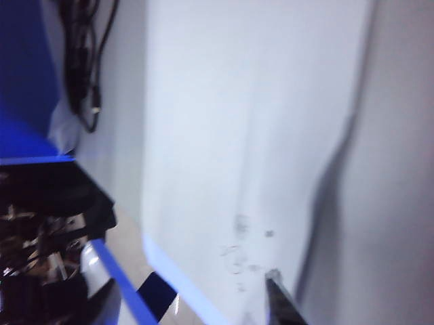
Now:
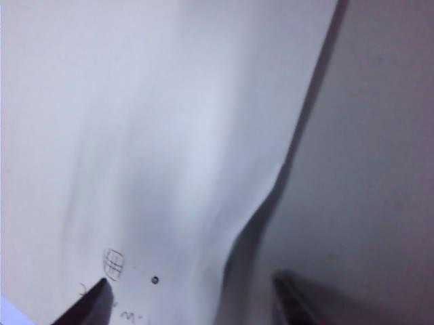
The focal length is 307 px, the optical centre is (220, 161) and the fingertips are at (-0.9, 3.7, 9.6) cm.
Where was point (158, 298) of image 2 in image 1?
[273, 248]
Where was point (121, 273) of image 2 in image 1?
[248, 233]
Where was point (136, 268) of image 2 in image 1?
[257, 226]
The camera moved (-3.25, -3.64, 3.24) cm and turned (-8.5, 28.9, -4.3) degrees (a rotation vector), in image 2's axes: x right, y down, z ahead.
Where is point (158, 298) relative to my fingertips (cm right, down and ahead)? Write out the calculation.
Same point in image 1: (273, 248)
Lens distortion: small
With the camera's turn undone = (273, 248) rotated by (8.5, -28.9, 4.3) degrees = (109, 200)
Shift in y = 200 - 298 = -98 px
Pixels from centre = 200 - 161 = 39 px
Depth = (focal length * move down - pixels from centre * move ahead) / shift = (307 * (-3.64) - 39 * 3.24) / (-98) = (-1117.48 - 126.36) / (-98) = -1243.84 / (-98) = 12.7 cm
Right of the camera = (x - centre x) * depth / focal length = (158 - 220) * 12.7 / 307 = -2.6 cm
Down from the camera = (y - centre y) * depth / focal length = (298 - 161) * 12.7 / 307 = 5.7 cm
From the fingertips = (right, down, depth) - fingertips = (-2.6, 5.7, 12.7) - (-0.9, 3.7, 9.6) = (-1.7, 2.0, 3.1) cm
If I closed now, would that point be between the fingertips? no
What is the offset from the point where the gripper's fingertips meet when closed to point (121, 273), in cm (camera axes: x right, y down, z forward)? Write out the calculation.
Same point in image 1: (248, 233)
Lens distortion: small
With the camera's turn undone = (248, 233) rotated by (8.5, -28.9, 4.3) degrees = (82, 185)
Shift in y = 185 - 273 = -88 px
Pixels from centre = 185 - 161 = 24 px
Depth = (focal length * move down - pixels from centre * move ahead) / shift = (307 * (-3.64) - 24 * 3.24) / (-88) = (-1117.48 - 77.76) / (-88) = -1195.24 / (-88) = 13.6 cm
Right of the camera = (x - centre x) * depth / focal length = (121 - 220) * 13.6 / 307 = -4.4 cm
Down from the camera = (y - centre y) * depth / focal length = (273 - 161) * 13.6 / 307 = 5.0 cm
From the fingertips = (right, down, depth) - fingertips = (-4.4, 5.0, 13.6) - (-0.9, 3.7, 9.6) = (-3.5, 1.3, 4.0) cm
If I closed now, would that point be between the fingertips? no
